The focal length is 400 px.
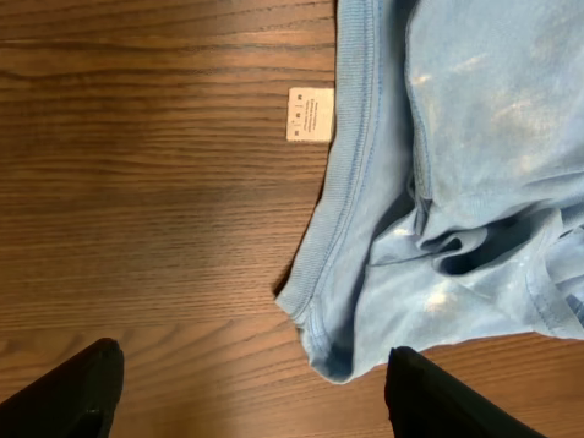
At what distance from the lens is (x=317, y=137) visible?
0.677 feet

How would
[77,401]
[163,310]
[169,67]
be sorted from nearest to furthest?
[77,401] → [169,67] → [163,310]

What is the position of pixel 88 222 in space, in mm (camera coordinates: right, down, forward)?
(-108, 2, 202)

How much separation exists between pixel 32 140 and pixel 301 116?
131 millimetres

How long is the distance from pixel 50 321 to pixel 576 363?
0.384m

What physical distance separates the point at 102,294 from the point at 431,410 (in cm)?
20.1

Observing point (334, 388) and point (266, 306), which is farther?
point (334, 388)

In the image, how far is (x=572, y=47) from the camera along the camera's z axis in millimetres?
211

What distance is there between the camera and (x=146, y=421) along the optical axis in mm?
275

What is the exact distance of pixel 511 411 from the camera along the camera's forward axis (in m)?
0.344

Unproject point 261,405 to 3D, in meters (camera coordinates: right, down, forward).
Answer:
(-0.023, 0.137, 0.289)

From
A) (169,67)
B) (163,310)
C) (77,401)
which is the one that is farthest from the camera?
(163,310)

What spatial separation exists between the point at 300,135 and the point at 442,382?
150 millimetres

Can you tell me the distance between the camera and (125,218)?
0.205 m

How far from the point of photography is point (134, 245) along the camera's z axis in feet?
0.699

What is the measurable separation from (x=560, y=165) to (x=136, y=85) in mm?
237

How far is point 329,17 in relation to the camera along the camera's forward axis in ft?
0.599

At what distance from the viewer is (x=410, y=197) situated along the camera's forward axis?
0.766 ft

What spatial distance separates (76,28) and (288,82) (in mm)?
97

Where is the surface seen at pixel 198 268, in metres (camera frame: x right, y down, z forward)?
(-0.054, 0.029, 0.228)

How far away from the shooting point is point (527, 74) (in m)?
0.213

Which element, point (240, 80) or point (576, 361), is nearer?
point (240, 80)

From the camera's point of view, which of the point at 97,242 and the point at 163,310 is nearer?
the point at 97,242
